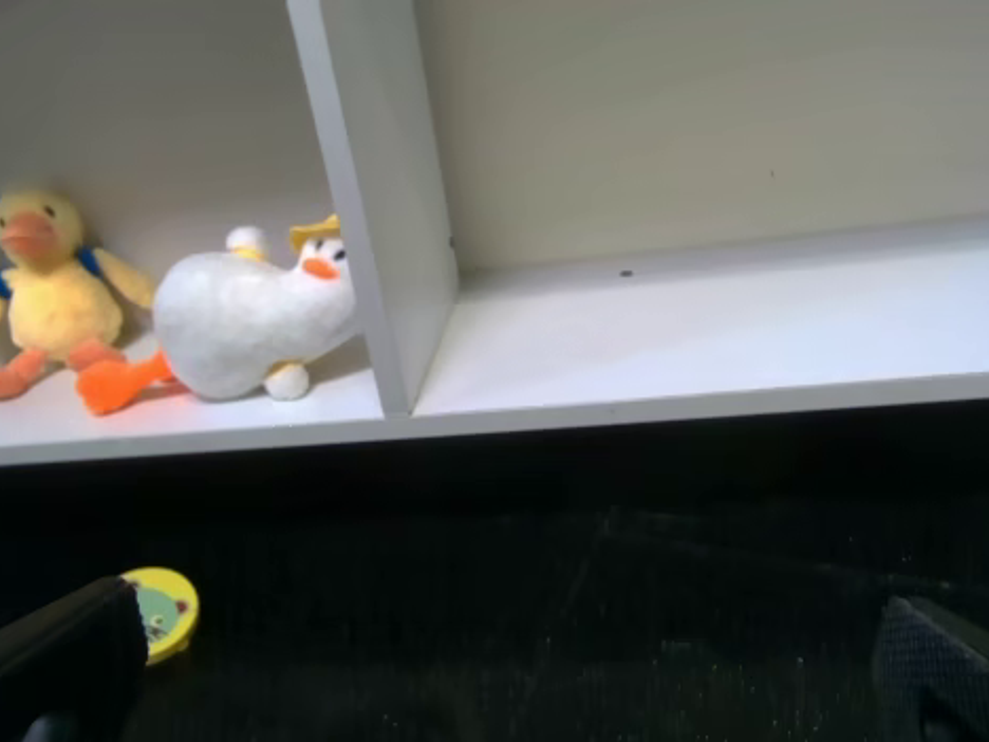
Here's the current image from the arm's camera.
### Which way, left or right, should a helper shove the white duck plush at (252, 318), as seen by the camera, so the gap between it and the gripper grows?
left

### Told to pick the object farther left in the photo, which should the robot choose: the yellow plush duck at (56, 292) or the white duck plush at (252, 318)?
the yellow plush duck

